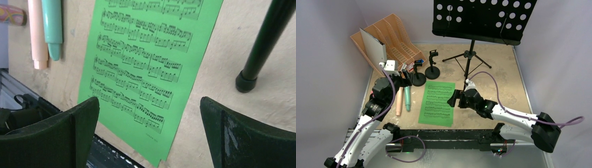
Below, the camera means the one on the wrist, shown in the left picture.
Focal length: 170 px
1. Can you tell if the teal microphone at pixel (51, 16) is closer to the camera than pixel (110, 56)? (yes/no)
no
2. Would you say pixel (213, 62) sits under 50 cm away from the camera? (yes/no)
yes
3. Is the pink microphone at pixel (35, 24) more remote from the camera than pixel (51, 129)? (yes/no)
yes
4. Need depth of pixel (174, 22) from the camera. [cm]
21.8 cm
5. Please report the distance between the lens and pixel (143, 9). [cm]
24.3 cm
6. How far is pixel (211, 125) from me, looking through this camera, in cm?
12.5 cm
